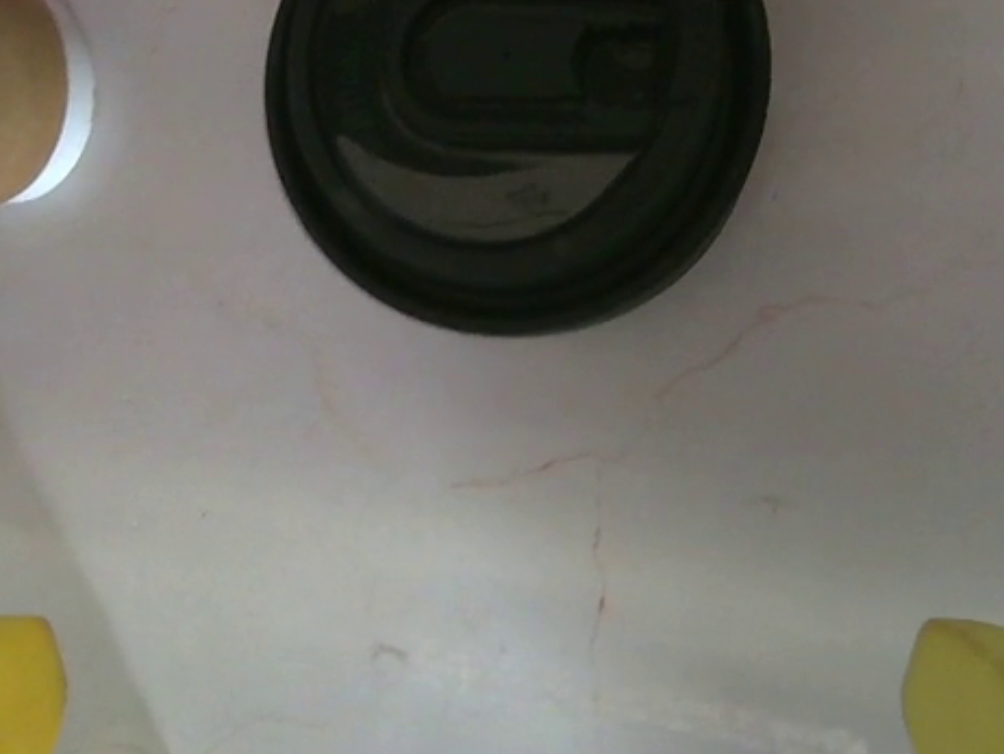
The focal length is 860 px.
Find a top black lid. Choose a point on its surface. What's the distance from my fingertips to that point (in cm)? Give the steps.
Where the fingertips would meet: at (484, 661), depth ≈ 9.4 cm
Top black lid: at (522, 51), depth ≈ 13.7 cm
Forward = object depth − fingertip depth = 13.7 − 9.4 = 4.3 cm
Right of the fingertips ≈ 0.7 cm
Down from the fingertips ≈ -8.3 cm
Straight-line distance = √(forward² + right² + down²) = √(4.3² + 0.7² + (-8.3)²) = 9.4 cm
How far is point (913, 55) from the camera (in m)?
0.167
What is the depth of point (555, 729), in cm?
20.5
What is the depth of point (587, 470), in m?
0.197
